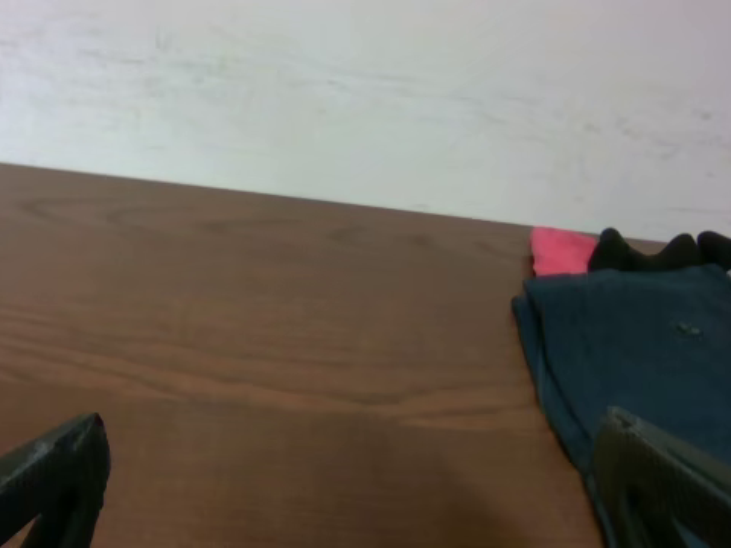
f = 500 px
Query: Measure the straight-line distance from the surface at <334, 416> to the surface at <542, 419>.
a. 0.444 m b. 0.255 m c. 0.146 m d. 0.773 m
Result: c.
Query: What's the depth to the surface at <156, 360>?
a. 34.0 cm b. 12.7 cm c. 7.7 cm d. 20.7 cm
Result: a.
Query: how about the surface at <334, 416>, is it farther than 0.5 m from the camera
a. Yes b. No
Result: b.
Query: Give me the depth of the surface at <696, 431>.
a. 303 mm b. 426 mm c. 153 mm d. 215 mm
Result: a.
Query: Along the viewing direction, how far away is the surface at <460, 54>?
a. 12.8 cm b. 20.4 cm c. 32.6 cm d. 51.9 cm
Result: d.
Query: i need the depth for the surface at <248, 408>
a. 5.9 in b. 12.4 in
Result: b.
